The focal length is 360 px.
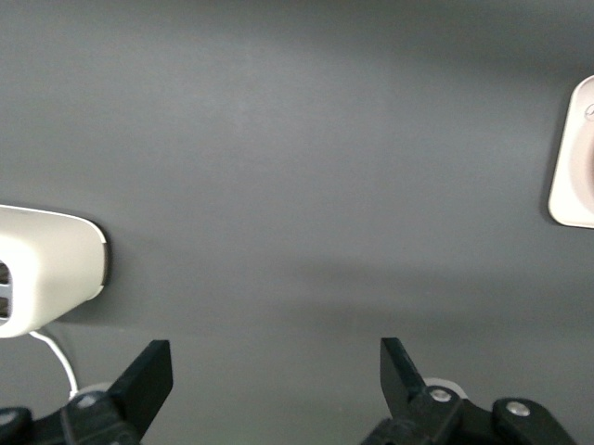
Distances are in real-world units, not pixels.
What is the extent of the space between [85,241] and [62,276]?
0.234ft

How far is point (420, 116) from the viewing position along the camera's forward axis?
53.2cm

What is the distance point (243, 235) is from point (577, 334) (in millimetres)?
570

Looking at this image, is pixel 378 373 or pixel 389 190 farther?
pixel 378 373

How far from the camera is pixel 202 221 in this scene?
562mm

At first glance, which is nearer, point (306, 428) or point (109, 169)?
point (109, 169)

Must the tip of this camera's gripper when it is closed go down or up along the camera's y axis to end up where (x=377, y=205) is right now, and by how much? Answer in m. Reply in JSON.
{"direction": "up", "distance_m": 0.095}

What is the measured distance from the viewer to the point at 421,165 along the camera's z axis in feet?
1.79

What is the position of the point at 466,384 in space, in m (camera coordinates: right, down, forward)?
(0.282, 0.267, 0.603)

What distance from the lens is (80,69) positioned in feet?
1.73

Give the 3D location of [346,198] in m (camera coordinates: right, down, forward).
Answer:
(0.072, -0.042, 0.554)

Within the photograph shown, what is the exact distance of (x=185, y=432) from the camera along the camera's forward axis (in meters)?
0.62

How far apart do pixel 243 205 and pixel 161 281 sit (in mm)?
185

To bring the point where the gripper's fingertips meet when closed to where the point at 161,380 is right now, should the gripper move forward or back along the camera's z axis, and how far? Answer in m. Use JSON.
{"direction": "back", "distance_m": 0.022}

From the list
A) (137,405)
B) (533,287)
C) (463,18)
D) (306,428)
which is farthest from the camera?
(306,428)

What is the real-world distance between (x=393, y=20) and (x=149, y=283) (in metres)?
0.55

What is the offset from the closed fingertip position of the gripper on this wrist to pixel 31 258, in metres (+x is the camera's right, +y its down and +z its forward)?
(-0.304, -0.025, 0.252)

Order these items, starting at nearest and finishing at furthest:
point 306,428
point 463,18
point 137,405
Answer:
point 137,405, point 463,18, point 306,428

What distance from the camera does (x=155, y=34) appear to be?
0.52 metres

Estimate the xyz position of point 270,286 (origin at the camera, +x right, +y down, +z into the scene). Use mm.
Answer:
(-47, 97, 579)

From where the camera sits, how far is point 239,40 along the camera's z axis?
51.8 cm

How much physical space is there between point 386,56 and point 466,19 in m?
0.12

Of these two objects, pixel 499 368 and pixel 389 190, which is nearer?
pixel 389 190

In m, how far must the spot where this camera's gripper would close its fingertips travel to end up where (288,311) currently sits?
0.43

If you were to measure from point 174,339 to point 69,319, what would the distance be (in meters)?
0.18

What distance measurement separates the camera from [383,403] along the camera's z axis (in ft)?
2.01

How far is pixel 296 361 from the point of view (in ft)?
1.97
